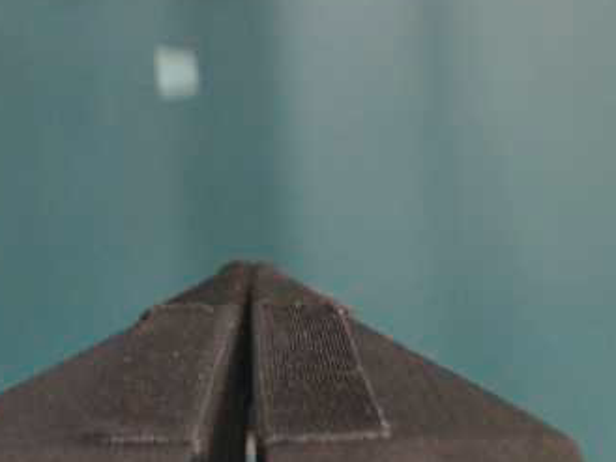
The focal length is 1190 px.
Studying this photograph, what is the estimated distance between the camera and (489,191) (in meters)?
0.34

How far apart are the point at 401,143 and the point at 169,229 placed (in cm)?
7.1

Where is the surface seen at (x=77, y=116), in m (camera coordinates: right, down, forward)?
(-0.066, -0.033, 0.341)

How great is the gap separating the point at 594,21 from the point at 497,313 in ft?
0.32

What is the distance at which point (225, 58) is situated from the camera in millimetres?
350

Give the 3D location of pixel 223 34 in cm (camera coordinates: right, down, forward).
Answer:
(-2.5, -5.8, 35.3)

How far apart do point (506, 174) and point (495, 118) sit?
0.02 m

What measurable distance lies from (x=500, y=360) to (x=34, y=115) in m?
0.15

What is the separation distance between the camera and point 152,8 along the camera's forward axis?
35.4cm

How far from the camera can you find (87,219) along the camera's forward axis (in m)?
0.33

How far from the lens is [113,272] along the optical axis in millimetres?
327

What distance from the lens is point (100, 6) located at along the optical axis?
35.3 centimetres

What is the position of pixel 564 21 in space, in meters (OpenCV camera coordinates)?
(0.077, -0.063, 0.361)

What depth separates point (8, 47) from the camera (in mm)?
347

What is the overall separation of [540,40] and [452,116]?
3.8cm

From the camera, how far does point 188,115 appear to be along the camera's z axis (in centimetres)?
34.3

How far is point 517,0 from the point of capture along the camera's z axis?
363mm

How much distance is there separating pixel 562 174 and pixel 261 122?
88 millimetres
